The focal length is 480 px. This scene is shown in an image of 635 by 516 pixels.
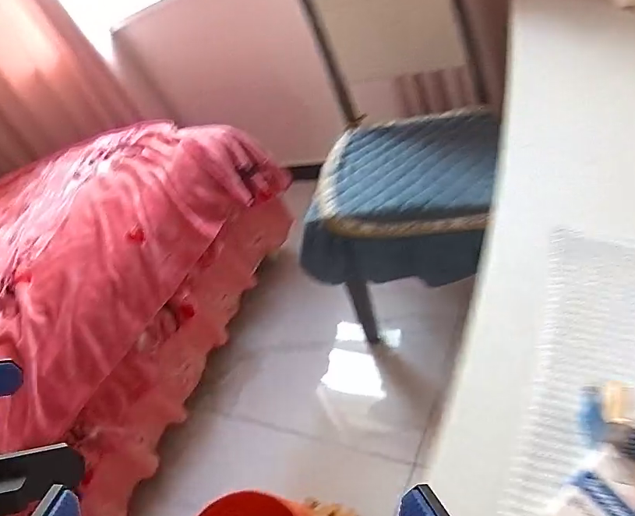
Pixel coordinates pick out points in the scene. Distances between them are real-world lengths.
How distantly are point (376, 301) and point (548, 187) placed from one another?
816 millimetres

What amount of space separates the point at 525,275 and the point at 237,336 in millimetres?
995

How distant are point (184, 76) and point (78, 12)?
0.44 m

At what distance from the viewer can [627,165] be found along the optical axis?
37.6 cm

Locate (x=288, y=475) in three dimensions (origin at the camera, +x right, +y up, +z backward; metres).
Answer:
(-0.050, -0.432, -0.909)

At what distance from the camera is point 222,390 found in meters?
1.12

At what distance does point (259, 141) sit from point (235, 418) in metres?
1.04

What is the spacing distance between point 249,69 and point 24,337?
1.12 m

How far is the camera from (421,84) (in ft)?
3.97

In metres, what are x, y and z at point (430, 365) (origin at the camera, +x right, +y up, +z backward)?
(0.243, -0.217, -1.004)

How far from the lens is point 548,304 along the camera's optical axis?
0.30 metres

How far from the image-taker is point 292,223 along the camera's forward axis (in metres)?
1.53

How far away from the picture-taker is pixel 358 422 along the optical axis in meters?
0.95

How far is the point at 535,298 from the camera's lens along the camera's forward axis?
0.30 metres

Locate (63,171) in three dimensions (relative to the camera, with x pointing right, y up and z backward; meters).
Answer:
(-0.715, 0.282, -1.274)

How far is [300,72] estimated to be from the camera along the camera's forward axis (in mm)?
1465

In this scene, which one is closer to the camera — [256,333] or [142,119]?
[256,333]

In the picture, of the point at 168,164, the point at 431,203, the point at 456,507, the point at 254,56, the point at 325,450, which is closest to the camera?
the point at 456,507

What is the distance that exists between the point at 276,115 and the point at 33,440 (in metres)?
1.28

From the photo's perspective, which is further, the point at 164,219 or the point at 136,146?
the point at 136,146

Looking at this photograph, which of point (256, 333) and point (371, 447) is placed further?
point (256, 333)

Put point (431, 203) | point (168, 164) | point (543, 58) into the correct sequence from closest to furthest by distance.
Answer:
point (543, 58)
point (431, 203)
point (168, 164)

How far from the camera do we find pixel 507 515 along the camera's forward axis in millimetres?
209
